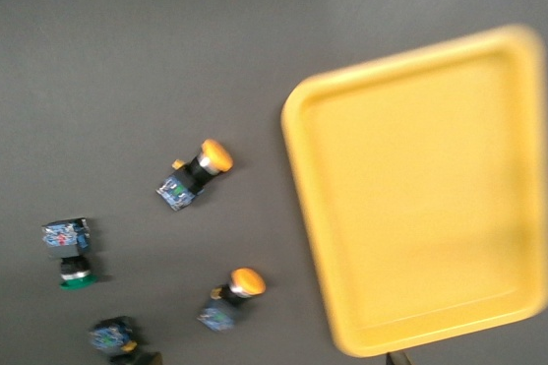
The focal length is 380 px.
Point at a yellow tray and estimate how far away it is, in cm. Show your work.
Position in the image: (427, 190)
Endpoints: (404, 53), (471, 332)
Apparent span = √((471 - 404)² + (332 - 53)²) = 287 px
Actual span ≈ 34.0 cm
Distance from the camera = focal length × actual span / apparent span = 380 × 34.0 / 287 = 45.0 cm
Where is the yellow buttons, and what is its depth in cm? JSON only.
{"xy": [215, 155], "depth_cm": 39.9}
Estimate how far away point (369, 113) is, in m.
0.418
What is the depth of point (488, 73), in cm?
41.1
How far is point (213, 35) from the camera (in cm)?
39.2
